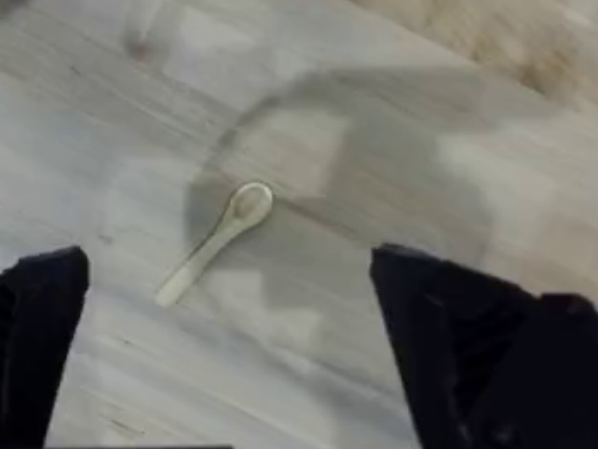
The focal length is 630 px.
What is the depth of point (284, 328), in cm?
43.6
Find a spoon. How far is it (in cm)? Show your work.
Location: (217, 241)
Edges: (155, 292), (269, 186)
Apparent span = sqrt((269 - 155)**2 + (292 - 186)**2) = 156 px
Real span ~ 10.9 cm
Distance from the camera = focal length * real span / apparent span = 630 * 10.9 / 156 = 44.0 cm
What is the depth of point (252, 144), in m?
0.414
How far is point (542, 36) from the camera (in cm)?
38.6
